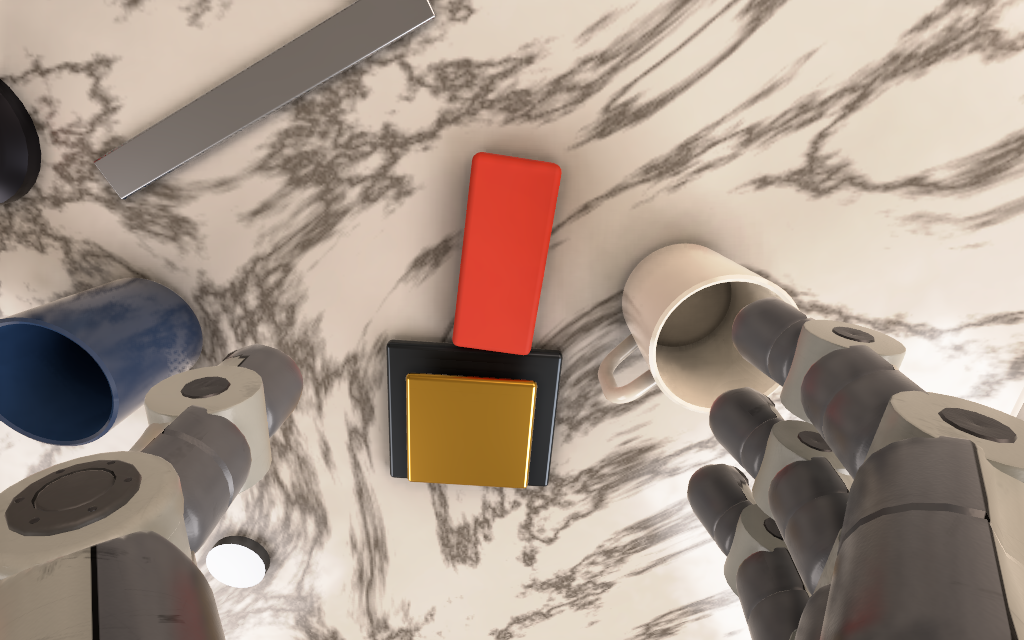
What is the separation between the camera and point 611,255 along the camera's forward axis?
1.202 ft

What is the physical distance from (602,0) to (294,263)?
0.28 m

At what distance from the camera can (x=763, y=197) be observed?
0.35m

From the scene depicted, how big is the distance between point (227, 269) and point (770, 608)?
15.50 inches

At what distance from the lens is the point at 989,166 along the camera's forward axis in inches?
13.41

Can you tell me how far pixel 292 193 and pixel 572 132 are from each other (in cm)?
20.4

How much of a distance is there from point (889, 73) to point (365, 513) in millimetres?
532

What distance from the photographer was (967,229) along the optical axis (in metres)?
0.36

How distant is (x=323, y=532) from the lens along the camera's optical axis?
46.6cm

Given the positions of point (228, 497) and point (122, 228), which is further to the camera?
point (122, 228)

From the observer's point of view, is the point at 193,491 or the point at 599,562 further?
the point at 599,562

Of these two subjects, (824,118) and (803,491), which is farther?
(824,118)

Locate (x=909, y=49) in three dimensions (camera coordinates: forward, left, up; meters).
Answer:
(0.316, -0.256, 0.174)

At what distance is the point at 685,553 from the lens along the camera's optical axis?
0.47 meters

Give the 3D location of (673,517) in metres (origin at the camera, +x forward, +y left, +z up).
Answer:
(0.454, -0.150, -0.183)

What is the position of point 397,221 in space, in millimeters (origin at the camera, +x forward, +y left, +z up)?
(359, 84, 72)

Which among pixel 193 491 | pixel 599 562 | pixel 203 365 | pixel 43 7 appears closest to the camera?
pixel 193 491

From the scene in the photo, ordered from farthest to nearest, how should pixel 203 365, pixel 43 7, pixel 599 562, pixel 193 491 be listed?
pixel 599 562 > pixel 203 365 > pixel 43 7 > pixel 193 491

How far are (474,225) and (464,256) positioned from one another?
0.076ft

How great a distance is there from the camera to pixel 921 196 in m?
0.35

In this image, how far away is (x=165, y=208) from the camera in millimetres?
358

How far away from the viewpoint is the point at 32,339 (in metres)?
0.33

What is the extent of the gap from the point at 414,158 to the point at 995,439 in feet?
1.09
